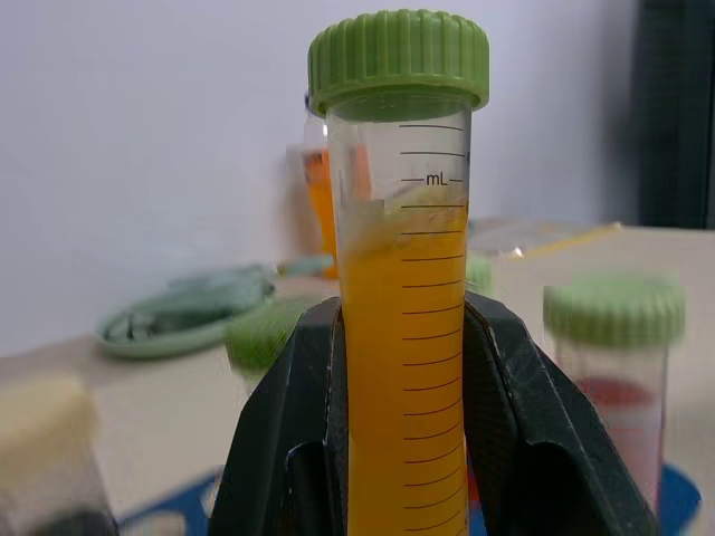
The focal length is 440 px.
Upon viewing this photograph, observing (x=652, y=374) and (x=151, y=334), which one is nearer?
(x=652, y=374)

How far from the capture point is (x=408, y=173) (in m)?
0.076

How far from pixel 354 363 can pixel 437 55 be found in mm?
56

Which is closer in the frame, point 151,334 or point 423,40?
point 423,40

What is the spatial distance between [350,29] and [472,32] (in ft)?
0.066

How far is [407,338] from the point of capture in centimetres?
8.1

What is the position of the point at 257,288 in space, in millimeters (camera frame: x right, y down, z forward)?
(-111, 22, 487)

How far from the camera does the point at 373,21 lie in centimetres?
6.8

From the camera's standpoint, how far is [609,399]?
119 mm

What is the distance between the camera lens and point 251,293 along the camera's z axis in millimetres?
474

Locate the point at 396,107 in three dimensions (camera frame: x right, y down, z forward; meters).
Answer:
(0.006, -0.027, 0.074)

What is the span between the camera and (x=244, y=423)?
0.207 feet

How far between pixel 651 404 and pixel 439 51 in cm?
11.1

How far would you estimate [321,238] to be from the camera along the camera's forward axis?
615mm

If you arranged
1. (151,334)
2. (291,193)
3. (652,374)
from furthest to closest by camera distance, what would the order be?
(291,193) → (151,334) → (652,374)

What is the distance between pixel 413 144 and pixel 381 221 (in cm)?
1.4

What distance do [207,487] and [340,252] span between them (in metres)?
0.152

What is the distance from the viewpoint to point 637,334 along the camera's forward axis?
112mm

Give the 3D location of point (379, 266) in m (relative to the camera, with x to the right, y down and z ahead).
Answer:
(0.004, 0.000, 0.079)

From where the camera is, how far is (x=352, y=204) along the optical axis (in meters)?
0.080

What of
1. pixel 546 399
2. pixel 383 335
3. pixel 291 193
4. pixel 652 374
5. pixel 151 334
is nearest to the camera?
pixel 546 399
